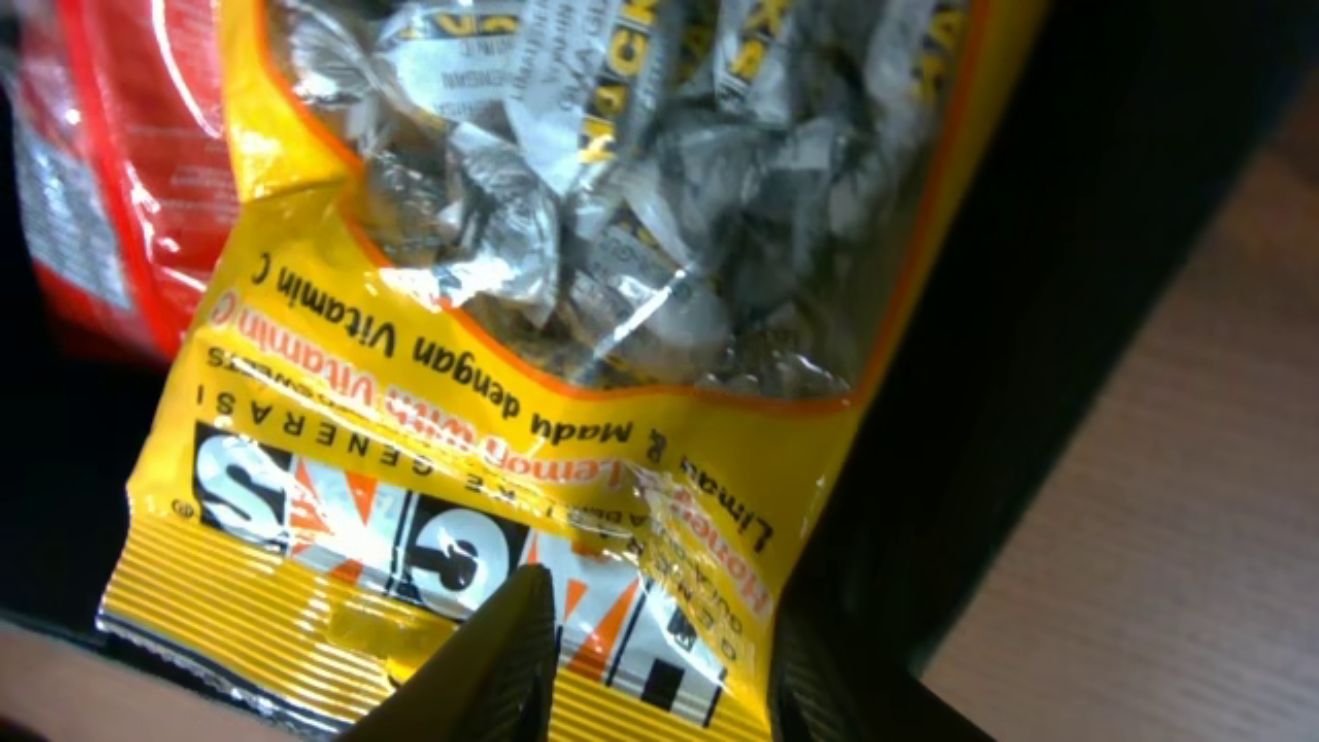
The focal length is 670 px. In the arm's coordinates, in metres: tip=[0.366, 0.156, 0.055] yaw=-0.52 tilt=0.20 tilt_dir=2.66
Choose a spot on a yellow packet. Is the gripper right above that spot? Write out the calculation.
Yellow packet: at (419, 440)
Where the gripper would land: (656, 596)
Offset right in the image ≈ -0.031 m
Offset up in the image ≈ 0.025 m
Image right, in the arm's axes = (cos(yaw), sin(yaw)) = (cos(-0.52), sin(-0.52)) = (0.868, -0.497)
Image up, in the arm's axes = (-sin(yaw), cos(yaw)) = (0.497, 0.868)
Move = offset right · image right + offset up · image up = -0.031 · (0.868, -0.497) + 0.025 · (0.497, 0.868) = (-0.014, 0.037) m
Target = tip + move = (0.366, 0.156) + (-0.014, 0.037) = (0.352, 0.193) m
Length of the move = √((-0.014)² + 0.037²) = 0.040 m
Lined up (within 0.02 m)? 0.040 ≥ 0.02, so no
